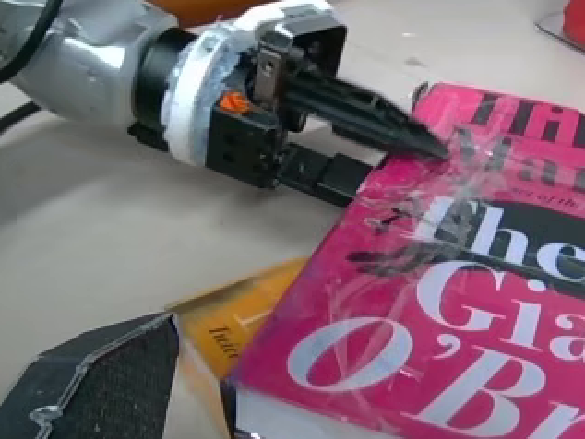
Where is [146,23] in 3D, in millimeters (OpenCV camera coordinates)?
(-64, -87, 333)

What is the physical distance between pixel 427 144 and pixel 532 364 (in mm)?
127

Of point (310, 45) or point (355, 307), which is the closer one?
point (355, 307)

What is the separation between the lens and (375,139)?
0.32 meters

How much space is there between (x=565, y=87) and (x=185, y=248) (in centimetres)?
29.5

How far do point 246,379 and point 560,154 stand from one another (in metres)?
0.18

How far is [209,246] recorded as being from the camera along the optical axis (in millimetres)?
339

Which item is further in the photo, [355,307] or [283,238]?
[283,238]

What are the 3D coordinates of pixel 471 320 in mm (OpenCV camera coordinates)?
(58, 33, 231)

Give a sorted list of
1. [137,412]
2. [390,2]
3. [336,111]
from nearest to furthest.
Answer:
[137,412] → [336,111] → [390,2]

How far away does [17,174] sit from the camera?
37.6 centimetres

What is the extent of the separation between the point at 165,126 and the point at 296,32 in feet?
0.24

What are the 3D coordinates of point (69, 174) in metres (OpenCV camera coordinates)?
(-0.111, -0.022, 0.377)

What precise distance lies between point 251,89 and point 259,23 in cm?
3.5

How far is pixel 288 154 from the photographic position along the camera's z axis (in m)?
0.34

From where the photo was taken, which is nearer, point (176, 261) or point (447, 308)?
point (447, 308)

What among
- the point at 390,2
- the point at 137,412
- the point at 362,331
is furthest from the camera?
the point at 390,2

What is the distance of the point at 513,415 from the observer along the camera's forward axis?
200 mm

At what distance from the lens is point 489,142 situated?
325 millimetres

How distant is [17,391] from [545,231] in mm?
231

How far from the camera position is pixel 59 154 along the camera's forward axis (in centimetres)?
39.0

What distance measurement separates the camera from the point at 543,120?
0.34 metres

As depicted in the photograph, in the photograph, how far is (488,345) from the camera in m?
0.22
